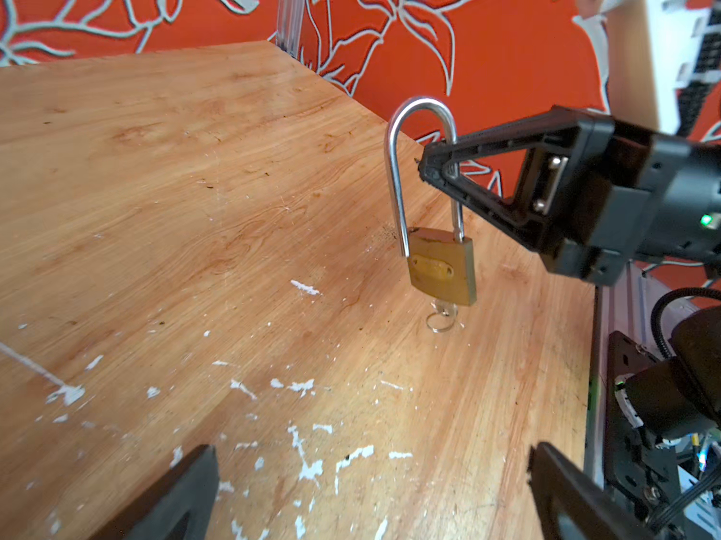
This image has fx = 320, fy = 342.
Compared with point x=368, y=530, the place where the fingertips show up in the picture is higher.
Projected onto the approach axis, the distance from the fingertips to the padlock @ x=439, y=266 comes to 5 inches.
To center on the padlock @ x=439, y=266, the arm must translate right.
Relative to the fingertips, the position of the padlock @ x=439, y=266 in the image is higher.
